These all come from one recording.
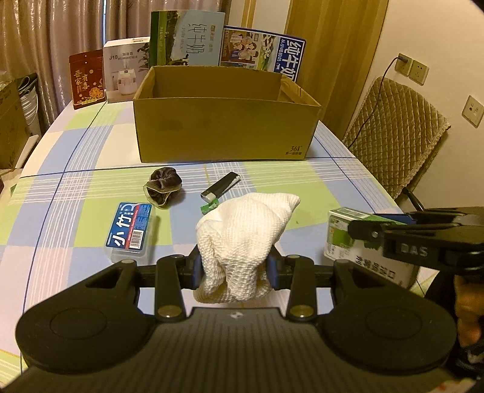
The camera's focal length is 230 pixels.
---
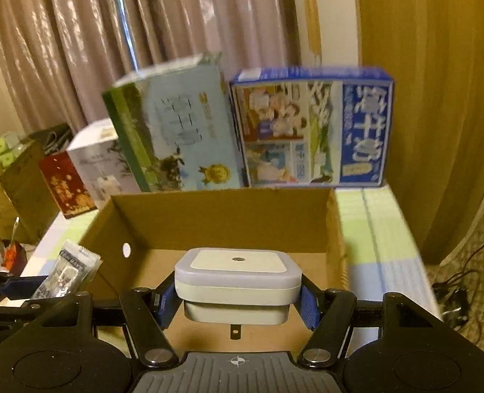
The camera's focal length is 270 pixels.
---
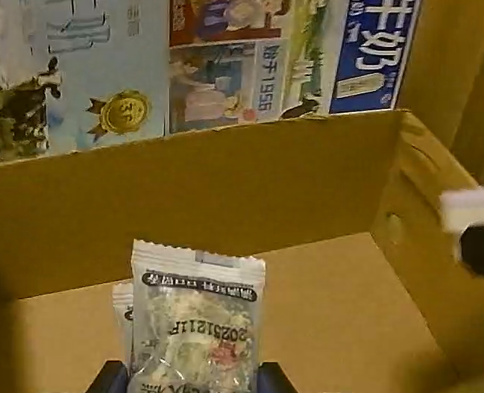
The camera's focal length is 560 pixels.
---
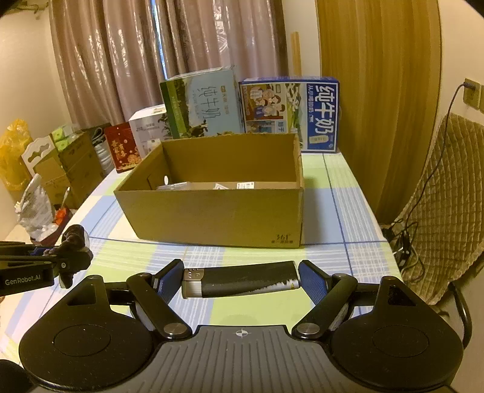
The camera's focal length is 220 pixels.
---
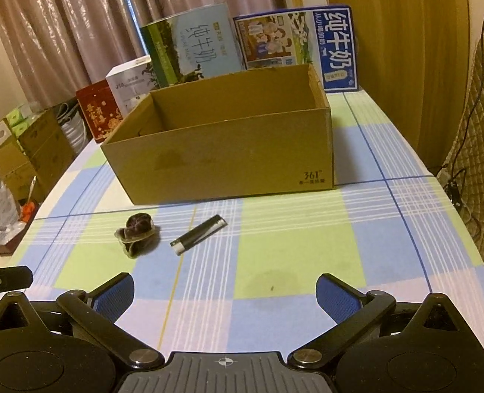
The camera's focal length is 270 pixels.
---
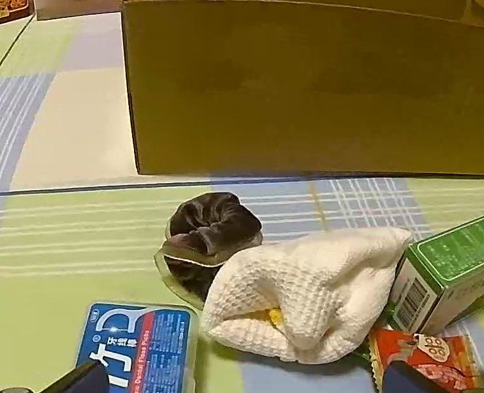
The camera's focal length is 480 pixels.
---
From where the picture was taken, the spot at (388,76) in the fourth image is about 53.8 cm away.
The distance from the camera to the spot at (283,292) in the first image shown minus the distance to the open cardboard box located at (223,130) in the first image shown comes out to -12.4 cm.
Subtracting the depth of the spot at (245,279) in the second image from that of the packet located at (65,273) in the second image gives 7.2 cm.
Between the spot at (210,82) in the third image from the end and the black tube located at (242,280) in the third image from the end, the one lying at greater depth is the spot at (210,82) in the third image from the end.
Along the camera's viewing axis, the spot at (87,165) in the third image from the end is 120.2 cm out.
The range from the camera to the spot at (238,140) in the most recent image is 31.6 cm.
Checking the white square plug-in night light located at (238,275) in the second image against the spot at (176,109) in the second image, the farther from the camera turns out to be the spot at (176,109) in the second image.
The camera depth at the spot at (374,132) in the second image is 42.9 cm.
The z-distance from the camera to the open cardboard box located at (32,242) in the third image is 36.1 cm.
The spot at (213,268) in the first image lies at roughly 12.1 cm from the camera.
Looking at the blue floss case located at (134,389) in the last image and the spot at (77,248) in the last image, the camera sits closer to the blue floss case located at (134,389) in the last image.
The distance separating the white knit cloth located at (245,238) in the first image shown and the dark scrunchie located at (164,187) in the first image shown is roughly 22.1 cm.
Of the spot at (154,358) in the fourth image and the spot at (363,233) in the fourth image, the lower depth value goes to the spot at (154,358) in the fourth image.
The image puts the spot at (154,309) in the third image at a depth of 15.4 cm.
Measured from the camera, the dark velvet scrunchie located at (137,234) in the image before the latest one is 36.0 cm away.
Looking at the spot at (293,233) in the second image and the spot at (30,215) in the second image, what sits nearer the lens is the spot at (293,233) in the second image.
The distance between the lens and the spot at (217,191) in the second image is 35.3 cm.
